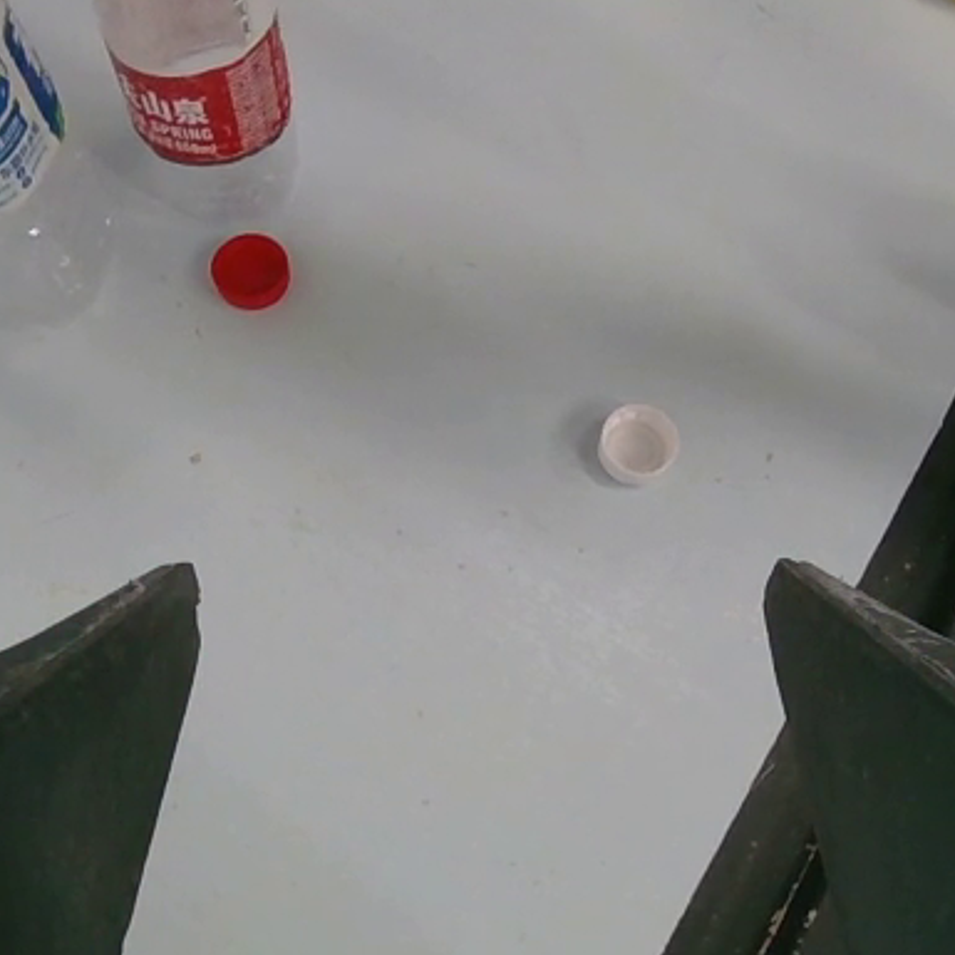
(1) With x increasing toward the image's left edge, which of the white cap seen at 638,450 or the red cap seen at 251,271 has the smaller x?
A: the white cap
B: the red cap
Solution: A
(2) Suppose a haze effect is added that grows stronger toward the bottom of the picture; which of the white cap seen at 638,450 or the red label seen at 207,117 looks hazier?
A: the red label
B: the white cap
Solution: B
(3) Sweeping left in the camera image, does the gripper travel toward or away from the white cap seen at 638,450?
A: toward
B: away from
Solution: B
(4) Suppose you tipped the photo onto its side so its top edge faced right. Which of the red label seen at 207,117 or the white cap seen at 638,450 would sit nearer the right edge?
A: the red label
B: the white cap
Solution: A
